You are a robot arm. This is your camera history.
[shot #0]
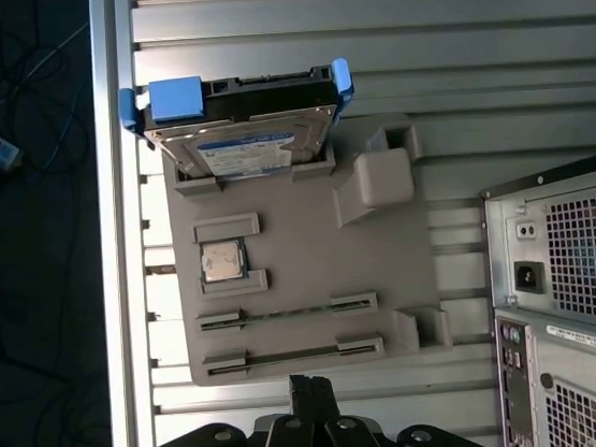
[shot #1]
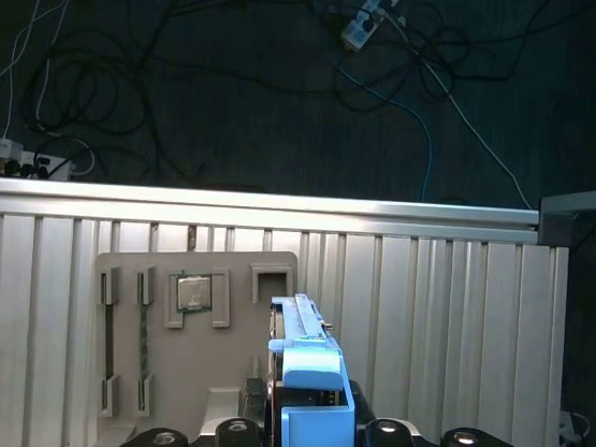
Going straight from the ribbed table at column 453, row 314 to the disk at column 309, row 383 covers 39.3 cm.
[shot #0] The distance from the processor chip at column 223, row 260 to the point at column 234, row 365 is 8.5 cm.
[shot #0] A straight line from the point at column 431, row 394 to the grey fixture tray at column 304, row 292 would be 14.2 cm long.
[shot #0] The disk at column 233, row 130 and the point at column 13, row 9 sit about 133.8 cm from each other.
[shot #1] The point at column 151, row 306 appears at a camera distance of 42.7 cm.
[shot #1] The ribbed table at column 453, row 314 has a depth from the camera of 46.9 cm.
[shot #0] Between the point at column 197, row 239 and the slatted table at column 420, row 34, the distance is 26.9 cm.
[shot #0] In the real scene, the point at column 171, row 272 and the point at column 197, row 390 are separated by 10.4 cm, point to point.
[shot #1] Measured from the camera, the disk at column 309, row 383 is 11.8 cm away.
